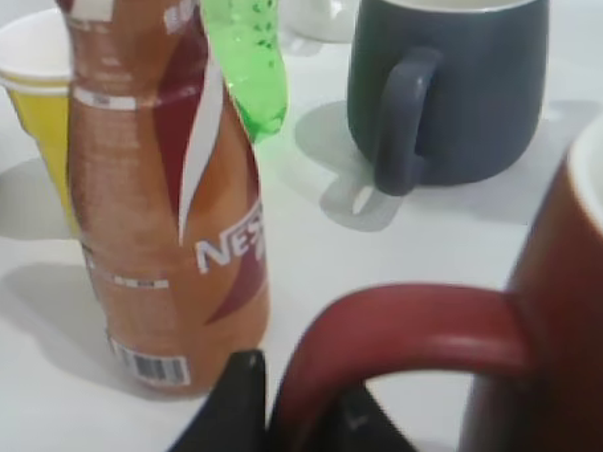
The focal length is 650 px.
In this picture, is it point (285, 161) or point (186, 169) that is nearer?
point (186, 169)

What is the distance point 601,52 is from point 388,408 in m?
0.316

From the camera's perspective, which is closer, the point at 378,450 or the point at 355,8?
the point at 378,450

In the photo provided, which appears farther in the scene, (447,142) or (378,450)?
(447,142)

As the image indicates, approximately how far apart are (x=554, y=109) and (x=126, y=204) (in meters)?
0.279

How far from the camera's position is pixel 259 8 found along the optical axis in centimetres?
30.3

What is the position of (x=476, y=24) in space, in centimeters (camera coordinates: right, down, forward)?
(6.8, -7.9, 25.9)

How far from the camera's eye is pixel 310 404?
9.1cm

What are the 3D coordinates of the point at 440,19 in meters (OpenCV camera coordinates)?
(0.055, -0.081, 0.260)

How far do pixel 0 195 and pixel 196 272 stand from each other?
0.177m

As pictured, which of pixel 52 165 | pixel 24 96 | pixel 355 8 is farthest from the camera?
pixel 355 8

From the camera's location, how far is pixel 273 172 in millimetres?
325

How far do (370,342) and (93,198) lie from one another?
0.359 feet

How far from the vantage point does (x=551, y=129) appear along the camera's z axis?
350 millimetres

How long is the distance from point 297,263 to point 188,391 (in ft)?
0.258

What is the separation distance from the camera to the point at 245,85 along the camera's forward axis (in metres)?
0.323

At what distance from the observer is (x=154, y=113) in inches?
6.29

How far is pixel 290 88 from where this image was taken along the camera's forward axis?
1.311ft

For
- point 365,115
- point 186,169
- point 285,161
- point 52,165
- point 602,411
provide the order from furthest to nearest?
point 285,161
point 365,115
point 52,165
point 186,169
point 602,411

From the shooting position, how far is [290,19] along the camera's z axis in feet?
1.544

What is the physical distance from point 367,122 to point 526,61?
2.76 inches

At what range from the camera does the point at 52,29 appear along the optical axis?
10.60 inches

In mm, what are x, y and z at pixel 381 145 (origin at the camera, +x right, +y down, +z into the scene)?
(31, -32, 260)
